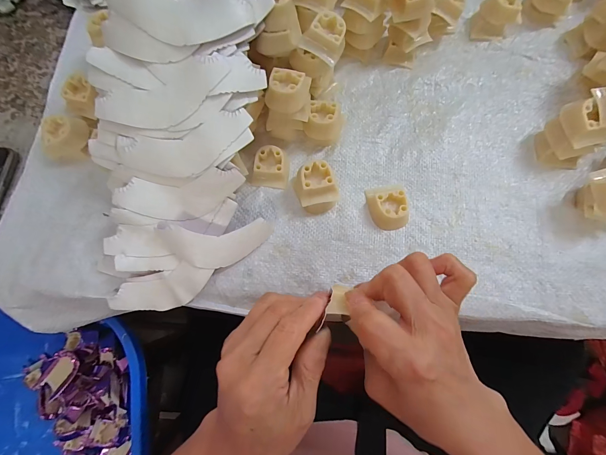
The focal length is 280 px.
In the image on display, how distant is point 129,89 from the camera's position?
0.762 ft

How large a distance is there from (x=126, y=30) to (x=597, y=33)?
487 millimetres

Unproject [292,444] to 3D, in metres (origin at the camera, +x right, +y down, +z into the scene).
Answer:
(-0.007, 0.135, 0.174)

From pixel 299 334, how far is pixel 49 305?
0.852ft

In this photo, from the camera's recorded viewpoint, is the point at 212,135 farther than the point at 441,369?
Yes

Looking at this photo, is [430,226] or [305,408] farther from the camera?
[430,226]

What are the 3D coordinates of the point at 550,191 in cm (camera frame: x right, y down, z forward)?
(25.6, -3.7, 29.0)

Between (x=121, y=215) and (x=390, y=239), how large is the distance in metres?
0.250

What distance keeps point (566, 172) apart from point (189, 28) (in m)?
0.387

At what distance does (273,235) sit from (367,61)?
0.790ft

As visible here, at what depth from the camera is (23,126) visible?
1.071 feet

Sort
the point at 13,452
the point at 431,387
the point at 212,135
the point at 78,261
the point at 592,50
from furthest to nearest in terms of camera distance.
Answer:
the point at 13,452, the point at 592,50, the point at 78,261, the point at 212,135, the point at 431,387

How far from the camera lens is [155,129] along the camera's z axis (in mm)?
236

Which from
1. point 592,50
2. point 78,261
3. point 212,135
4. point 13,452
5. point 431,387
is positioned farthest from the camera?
point 13,452

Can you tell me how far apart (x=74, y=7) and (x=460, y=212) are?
524 mm

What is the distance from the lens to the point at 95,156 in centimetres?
25.6

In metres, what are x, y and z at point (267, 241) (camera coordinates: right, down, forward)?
(-0.035, 0.014, 0.279)

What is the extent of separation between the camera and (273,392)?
15.6 centimetres

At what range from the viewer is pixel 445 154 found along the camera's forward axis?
302mm

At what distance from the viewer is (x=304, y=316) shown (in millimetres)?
176

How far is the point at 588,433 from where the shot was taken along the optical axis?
2.707ft

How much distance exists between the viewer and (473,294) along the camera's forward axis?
10.49 inches

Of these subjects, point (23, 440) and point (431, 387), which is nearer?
point (431, 387)
